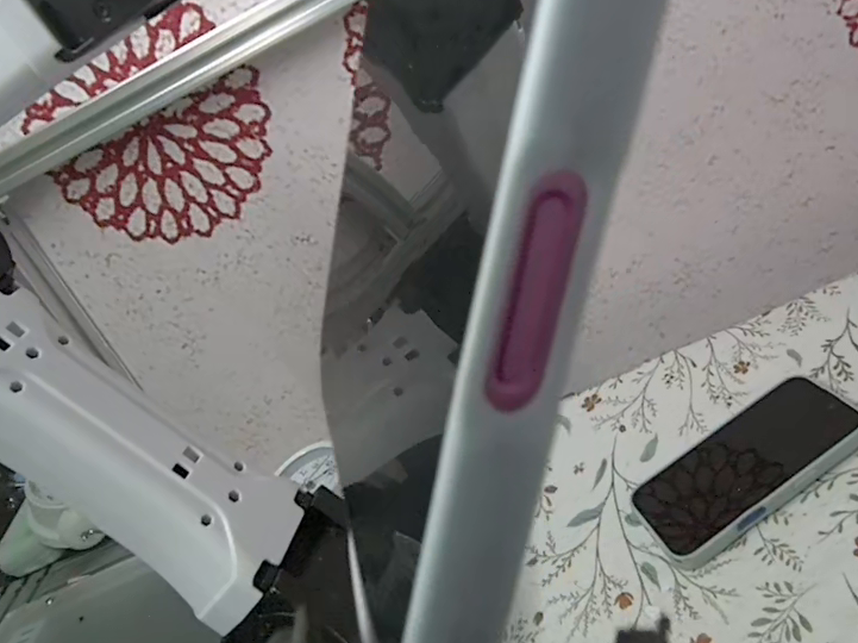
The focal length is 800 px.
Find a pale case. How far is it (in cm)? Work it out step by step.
Pixel: (570, 45)
Opposite edges: (516, 96), (636, 127)
Size in the image = √((636 − 516)² + (127 − 96)²) = 124 px
Actual size ≈ 1.1 cm
Depth = focal length × actual size / size in the image = 800 × 1.1 / 124 = 7.1 cm
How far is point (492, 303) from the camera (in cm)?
7.8
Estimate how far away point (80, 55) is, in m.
0.28
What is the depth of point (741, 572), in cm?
46.7
